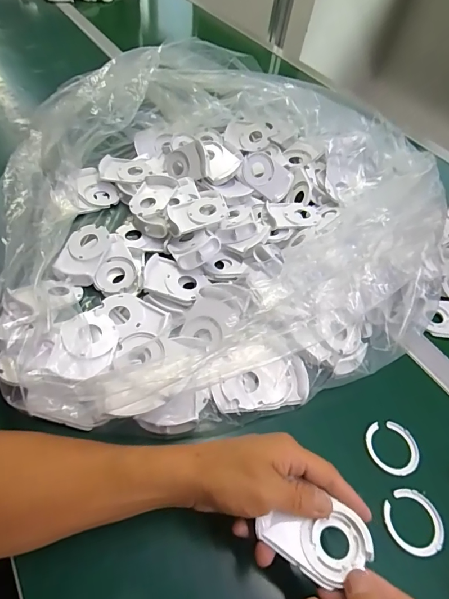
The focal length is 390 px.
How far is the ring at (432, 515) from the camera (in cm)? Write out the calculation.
Endpoints: (414, 489), (414, 556)
True span ≈ 6.0 cm
Apparent span = 556 - 489 = 67 px
Distance = focal length × true span / apparent span = 390 × 6.0 / 67 = 34.9 cm
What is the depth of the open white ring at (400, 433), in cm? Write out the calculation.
Endpoints: (392, 421), (392, 475)
True span ≈ 5.5 cm
Apparent span = 475 - 421 = 54 px
Distance = focal length × true span / apparent span = 390 × 5.5 / 54 = 39.7 cm
